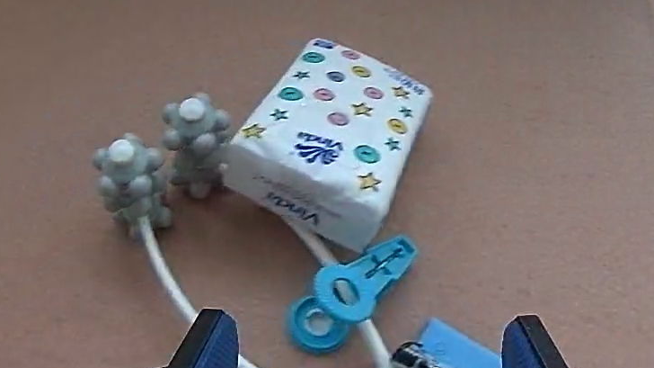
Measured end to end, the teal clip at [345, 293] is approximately 5 centimetres.
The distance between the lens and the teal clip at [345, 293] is 18 centimetres.
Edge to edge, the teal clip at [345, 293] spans 2 centimetres.
